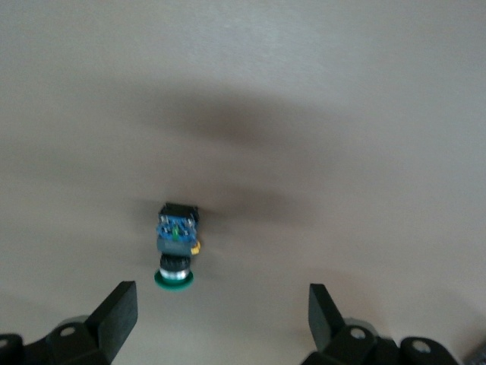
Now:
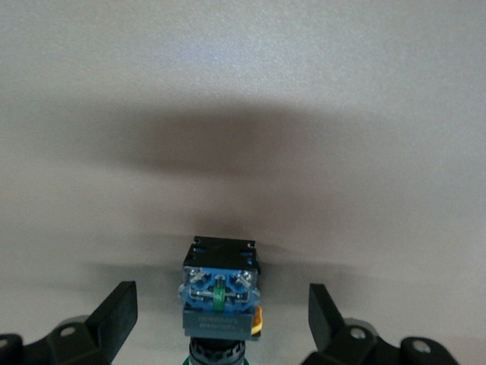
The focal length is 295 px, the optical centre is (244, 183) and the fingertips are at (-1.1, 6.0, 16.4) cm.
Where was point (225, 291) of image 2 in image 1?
[179, 230]
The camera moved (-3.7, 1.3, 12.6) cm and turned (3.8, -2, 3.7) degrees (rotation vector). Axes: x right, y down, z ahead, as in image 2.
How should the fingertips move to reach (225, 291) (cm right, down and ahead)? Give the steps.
Same point in image 1: (179, 230)
Lens distortion: small
With the camera's turn undone = (179, 230) rotated by (-3.8, 2, -3.7) degrees = (193, 254)
Parallax in y = 254 - 291 = -37 px
Pixels from centre = 254 - 183 = 71 px
Depth = (focal length * move down - pixels from centre * move ahead) / parallax = (295 * 1.3 - 71 * 12.6) / (-37) = (383.5 - 894.6) / (-37) = -511.1 / (-37) = 13.8 cm
Right of the camera = (x - centre x) * depth / focal length = (225 - 244) * 13.8 / 295 = -0.9 cm
Down from the camera = (y - centre y) * depth / focal length = (291 - 183) * 13.8 / 295 = 5.1 cm
From the fingertips = (right, down, depth) - fingertips = (-0.9, 5.1, 13.8) - (-1.1, 6.0, 16.4) = (0.2, -0.9, -2.6) cm
Between the fingers? maybe
